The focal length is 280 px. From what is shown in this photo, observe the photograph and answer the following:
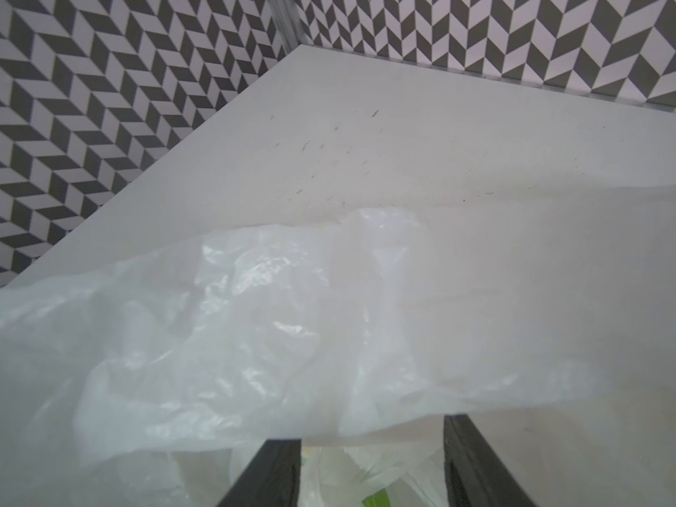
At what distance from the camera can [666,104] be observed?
246 millimetres

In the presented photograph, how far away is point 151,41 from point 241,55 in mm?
143

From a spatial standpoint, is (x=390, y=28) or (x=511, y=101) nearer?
(x=511, y=101)

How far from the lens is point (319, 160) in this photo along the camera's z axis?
329mm

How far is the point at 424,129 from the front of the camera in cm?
31.2

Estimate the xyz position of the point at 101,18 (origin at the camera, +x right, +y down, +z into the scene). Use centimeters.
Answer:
(-28.4, -26.5, 36.8)

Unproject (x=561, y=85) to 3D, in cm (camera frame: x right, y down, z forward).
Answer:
(23.9, -16.9, 29.3)

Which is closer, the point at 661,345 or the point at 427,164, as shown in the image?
the point at 661,345

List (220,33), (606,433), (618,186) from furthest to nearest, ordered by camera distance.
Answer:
1. (220,33)
2. (618,186)
3. (606,433)

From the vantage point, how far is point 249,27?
0.501 m

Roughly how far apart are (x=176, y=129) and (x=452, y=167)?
43.6 centimetres

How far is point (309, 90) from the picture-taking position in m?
0.421

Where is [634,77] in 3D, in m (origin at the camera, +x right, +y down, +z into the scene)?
(0.277, -0.155, 0.251)

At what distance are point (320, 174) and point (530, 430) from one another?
0.271 meters

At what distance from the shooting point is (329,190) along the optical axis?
0.981 ft

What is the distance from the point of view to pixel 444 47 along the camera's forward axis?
0.350 metres

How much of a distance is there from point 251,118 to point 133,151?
0.606 feet

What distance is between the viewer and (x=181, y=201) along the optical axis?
0.357 metres

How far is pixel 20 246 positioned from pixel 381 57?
1.778 feet

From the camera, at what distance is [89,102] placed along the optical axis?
387 millimetres

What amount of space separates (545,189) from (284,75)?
41.1cm

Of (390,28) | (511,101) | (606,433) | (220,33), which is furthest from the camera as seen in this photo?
(220,33)

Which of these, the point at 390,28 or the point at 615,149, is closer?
the point at 615,149
